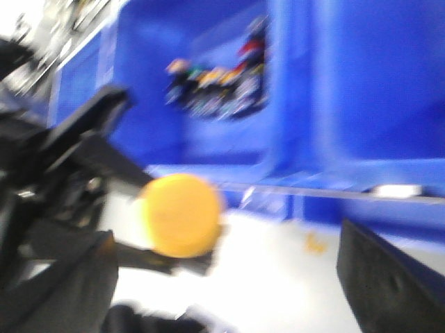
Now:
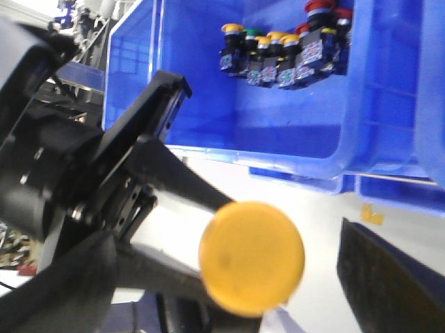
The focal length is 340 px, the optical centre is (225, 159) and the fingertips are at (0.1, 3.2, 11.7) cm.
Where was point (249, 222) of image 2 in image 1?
[175, 187]
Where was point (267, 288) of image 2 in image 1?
[193, 235]
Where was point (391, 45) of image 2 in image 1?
[303, 77]
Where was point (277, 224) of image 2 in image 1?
[199, 188]
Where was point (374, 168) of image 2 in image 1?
[297, 175]
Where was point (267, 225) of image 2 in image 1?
[190, 189]
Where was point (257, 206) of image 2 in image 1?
[184, 176]
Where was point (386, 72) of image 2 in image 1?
[298, 99]
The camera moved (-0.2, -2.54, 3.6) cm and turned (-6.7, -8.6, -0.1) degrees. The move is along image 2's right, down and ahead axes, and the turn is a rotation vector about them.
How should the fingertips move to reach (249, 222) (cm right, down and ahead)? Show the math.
In image 1: (175, 187)
Lens distortion: small
Without the rotation = (175, 187) rotated by (6.7, 8.6, 0.1) degrees = (226, 147)
Shift in y = 147 - 222 = -75 px
Pixels from centre = 147 - 159 = -12 px
Depth = (focal length · move down - pixels from centre · move ahead) / shift = (340 · (-2.54) - (-12) · 3.6) / (-75) = (-863.6 - (-43.2)) / (-75) = -820.4 / (-75) = 10.9 cm
Right of the camera = (x - centre x) · depth / focal length = (249 - 225) · 10.9 / 340 = 0.8 cm
Down from the camera = (y - centre y) · depth / focal length = (222 - 159) · 10.9 / 340 = 2.0 cm
Offset = (right, down, depth) - fingertips = (0.8, 2.0, 10.9) - (0.1, 3.2, 11.7) = (0.7, -1.2, -0.8) cm
Between the fingers? maybe
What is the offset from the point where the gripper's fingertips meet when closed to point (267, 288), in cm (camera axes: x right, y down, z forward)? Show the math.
In image 1: (193, 235)
Lens distortion: small
Without the rotation = (193, 235) rotated by (6.7, 8.6, 0.1) degrees = (244, 194)
Shift in y = 194 - 288 = -94 px
Pixels from centre = 194 - 159 = 35 px
Depth = (focal length · move down - pixels from centre · move ahead) / shift = (340 · (-2.54) - 35 · 3.6) / (-94) = (-863.6 - 126) / (-94) = -989.6 / (-94) = 10.5 cm
Right of the camera = (x - centre x) · depth / focal length = (267 - 225) · 10.5 / 340 = 1.3 cm
Down from the camera = (y - centre y) · depth / focal length = (288 - 159) · 10.5 / 340 = 4.0 cm
Offset = (right, down, depth) - fingertips = (1.3, 4.0, 10.5) - (0.1, 3.2, 11.7) = (1.2, 0.8, -1.2) cm
Between the fingers? yes
